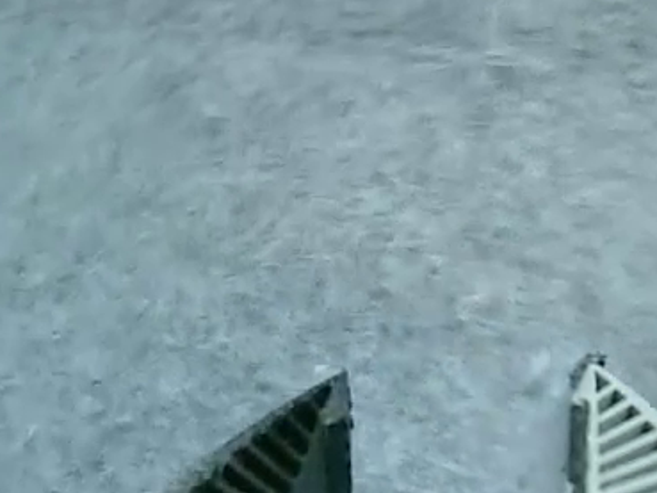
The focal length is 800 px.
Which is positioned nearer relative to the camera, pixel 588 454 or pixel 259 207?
pixel 588 454

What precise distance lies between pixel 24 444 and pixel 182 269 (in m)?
0.067

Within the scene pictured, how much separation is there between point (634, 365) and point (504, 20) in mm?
108

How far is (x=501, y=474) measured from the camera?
188 mm

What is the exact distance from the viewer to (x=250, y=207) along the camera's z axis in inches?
9.49

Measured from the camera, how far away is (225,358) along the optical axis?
22.6cm

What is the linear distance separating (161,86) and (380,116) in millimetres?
78

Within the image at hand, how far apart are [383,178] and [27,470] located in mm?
131

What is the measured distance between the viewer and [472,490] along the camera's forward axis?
0.619 feet

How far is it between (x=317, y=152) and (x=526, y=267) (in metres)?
0.073

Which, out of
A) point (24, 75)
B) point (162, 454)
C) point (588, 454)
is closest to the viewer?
point (588, 454)

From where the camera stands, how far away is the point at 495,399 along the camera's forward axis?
0.194 m

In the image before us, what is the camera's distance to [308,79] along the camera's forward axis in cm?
25.1

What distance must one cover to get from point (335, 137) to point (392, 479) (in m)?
0.101

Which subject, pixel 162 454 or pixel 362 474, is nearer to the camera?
pixel 362 474

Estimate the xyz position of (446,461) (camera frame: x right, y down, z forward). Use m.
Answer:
(0.029, 0.053, 0.193)

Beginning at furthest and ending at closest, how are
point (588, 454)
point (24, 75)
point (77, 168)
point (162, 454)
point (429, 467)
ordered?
point (24, 75), point (77, 168), point (162, 454), point (429, 467), point (588, 454)

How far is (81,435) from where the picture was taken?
23.3cm

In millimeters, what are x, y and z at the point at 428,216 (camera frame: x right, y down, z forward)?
(27, -8, 220)

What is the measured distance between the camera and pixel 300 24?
10.25 inches

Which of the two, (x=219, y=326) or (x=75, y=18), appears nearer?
(x=219, y=326)

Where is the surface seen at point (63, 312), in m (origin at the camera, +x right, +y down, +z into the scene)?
(-0.080, 0.020, 0.250)

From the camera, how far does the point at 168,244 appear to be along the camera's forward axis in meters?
0.247
